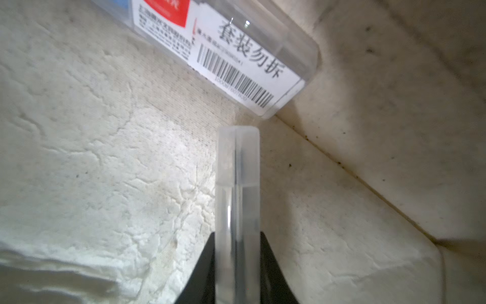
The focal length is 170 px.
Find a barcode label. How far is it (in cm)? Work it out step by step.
Pixel: (240, 82)
Endpoints: (227, 84), (238, 69)
Size in pixels = sqrt((238 - 227)**2 + (84 - 69)**2) = 19 px
Real size ~ 1.0 cm
Distance from the camera = focal length * real size / size in pixels = 170 * 1.0 / 19 = 8.9 cm
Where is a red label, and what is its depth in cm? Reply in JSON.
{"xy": [173, 10], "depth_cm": 7.3}
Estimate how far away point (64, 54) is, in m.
0.093
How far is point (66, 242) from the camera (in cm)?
10.7
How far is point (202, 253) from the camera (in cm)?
7.8
